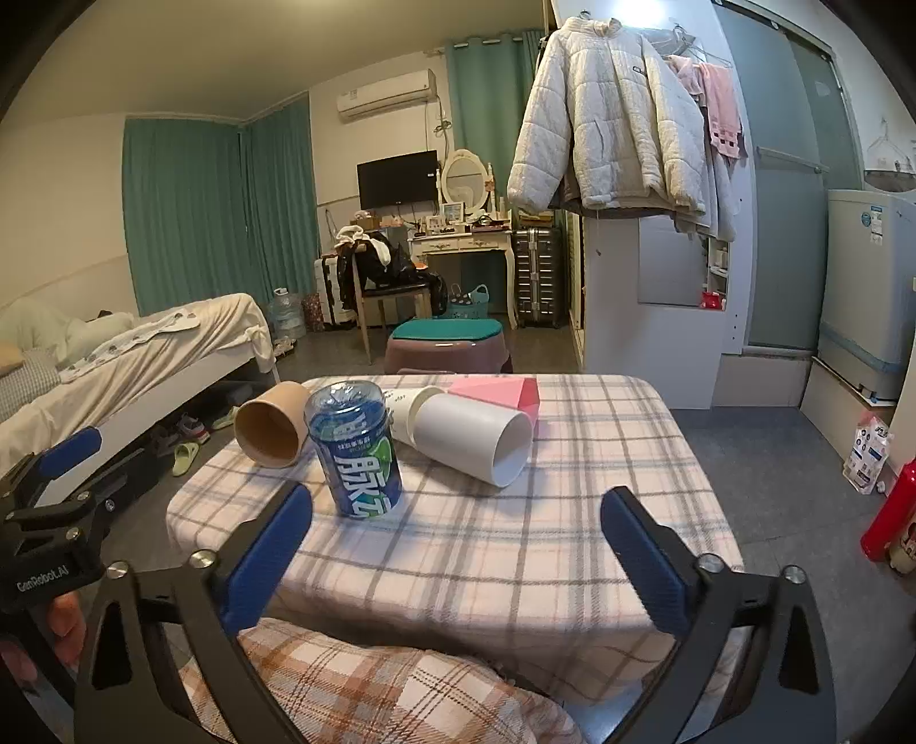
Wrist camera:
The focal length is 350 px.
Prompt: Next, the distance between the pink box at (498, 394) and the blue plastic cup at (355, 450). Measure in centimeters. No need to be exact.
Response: Just about 17 cm.

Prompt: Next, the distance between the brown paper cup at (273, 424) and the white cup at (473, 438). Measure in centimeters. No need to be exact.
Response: Just about 29 cm.

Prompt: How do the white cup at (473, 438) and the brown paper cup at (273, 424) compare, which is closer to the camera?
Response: That's the white cup.

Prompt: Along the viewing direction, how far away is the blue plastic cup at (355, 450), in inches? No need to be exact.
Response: 10 in, roughly.

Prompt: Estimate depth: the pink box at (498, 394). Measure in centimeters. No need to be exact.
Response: 38 cm.

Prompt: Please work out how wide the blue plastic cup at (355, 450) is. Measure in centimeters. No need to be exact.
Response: 6 cm, roughly.

